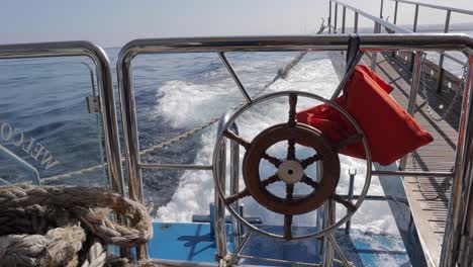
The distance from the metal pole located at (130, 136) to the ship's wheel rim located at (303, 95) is 0.76 m.
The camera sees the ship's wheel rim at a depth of 2.25 m.
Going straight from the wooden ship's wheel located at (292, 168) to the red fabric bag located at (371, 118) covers 0.38 m.
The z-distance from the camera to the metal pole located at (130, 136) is 2.38 m.
